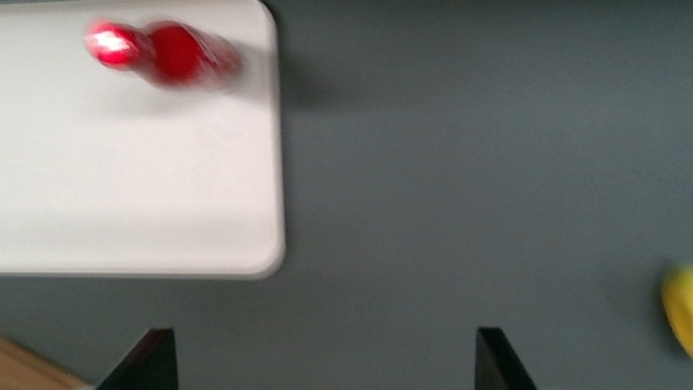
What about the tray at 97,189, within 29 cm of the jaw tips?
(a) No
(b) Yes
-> (a) No
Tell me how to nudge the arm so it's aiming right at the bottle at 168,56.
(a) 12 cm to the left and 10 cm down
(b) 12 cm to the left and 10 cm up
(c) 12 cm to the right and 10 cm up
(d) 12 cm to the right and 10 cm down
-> (b) 12 cm to the left and 10 cm up
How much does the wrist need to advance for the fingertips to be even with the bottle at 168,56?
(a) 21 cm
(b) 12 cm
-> (a) 21 cm
